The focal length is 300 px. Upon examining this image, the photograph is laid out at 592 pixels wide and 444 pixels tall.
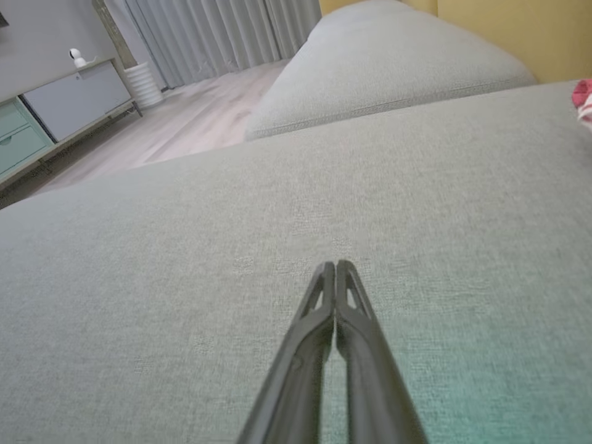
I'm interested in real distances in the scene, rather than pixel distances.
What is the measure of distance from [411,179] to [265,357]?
160 mm

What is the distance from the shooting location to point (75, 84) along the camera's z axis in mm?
2334

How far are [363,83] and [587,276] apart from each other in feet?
1.729

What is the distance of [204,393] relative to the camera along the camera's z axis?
148 millimetres

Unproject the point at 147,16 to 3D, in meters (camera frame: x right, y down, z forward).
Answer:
(-1.519, -2.104, 3.415)

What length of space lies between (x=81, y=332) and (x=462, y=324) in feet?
0.764

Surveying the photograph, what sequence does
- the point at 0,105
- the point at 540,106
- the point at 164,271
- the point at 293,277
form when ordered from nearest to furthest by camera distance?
1. the point at 293,277
2. the point at 164,271
3. the point at 540,106
4. the point at 0,105

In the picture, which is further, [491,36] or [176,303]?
[491,36]

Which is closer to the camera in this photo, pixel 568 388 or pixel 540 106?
pixel 568 388

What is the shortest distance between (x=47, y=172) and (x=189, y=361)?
8.994 ft

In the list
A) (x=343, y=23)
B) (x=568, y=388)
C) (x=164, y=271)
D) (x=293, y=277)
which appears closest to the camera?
(x=568, y=388)

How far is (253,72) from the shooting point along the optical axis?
3255 millimetres

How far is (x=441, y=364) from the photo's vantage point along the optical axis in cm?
12.1

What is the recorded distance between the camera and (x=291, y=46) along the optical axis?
3.342m

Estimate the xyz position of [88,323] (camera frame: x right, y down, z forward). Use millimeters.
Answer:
(-138, 68, 212)

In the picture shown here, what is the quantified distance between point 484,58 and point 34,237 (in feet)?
2.368

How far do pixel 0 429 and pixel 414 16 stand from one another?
1313mm

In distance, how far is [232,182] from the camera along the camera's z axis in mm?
304

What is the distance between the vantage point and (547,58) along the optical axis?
483 mm

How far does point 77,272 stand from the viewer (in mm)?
265

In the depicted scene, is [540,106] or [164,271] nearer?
[164,271]

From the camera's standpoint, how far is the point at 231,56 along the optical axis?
11.513 feet

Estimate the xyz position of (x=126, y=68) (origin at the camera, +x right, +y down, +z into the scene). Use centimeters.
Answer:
(-156.0, -141.7, 309.1)
